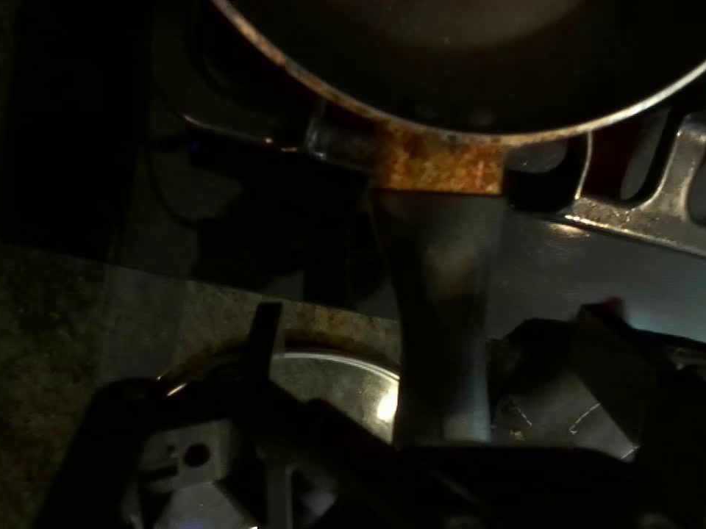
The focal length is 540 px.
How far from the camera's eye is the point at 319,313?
26.0cm

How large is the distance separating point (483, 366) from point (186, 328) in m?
0.143

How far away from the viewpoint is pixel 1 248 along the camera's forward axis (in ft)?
0.746

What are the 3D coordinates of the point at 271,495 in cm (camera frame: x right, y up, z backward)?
(-1.5, -4.2, -9.7)

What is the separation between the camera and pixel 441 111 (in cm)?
15.7

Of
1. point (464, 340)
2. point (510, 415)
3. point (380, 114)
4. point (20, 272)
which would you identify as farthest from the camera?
point (510, 415)

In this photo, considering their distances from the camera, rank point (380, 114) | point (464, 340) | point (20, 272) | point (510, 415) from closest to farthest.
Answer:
1. point (380, 114)
2. point (464, 340)
3. point (20, 272)
4. point (510, 415)

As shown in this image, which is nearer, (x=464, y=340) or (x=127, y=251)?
(x=464, y=340)

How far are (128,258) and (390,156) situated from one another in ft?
0.459

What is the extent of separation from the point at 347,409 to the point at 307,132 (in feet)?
0.496

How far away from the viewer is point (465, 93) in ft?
0.555

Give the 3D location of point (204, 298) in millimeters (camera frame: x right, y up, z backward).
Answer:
(-70, -16, -250)

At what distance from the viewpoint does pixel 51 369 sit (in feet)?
0.801

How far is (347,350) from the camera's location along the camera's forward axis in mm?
268

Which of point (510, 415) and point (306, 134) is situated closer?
point (306, 134)

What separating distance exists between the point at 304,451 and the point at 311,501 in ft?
0.074

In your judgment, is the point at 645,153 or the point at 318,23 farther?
the point at 645,153

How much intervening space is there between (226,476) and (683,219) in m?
0.233

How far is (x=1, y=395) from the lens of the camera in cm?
24.3

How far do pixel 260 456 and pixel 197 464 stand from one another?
0.98 inches

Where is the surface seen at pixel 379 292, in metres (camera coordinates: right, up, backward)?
(0.012, -0.014, -0.261)

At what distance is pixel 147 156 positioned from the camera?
228 mm

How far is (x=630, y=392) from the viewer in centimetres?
13.5
